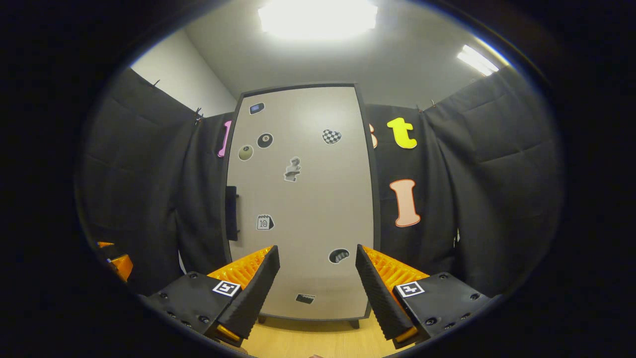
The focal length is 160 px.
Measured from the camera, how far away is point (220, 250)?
746 mm

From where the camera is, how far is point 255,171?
36.0 centimetres

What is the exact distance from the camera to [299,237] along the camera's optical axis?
327 mm

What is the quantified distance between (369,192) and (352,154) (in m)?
0.101

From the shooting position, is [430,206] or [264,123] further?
[430,206]

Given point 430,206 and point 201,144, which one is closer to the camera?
point 430,206

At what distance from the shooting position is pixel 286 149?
0.363 m

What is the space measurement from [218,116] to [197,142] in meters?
0.306

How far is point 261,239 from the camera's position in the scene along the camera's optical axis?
33.1 cm

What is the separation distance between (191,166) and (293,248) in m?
1.053

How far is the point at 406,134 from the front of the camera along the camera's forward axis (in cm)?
87.2

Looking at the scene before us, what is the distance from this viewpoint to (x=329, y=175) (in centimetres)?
34.2

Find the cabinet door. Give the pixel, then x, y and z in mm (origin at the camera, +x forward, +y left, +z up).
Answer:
(303, 199), at (340, 34, -40)

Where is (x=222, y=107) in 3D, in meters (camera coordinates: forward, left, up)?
(2.079, 1.673, 1.484)

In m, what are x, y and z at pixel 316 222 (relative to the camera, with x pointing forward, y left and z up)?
(0.329, 0.005, -0.095)

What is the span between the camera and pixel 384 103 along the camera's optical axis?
225.2cm

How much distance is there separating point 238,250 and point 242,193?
0.167 metres

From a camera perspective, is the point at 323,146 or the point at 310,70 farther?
the point at 310,70
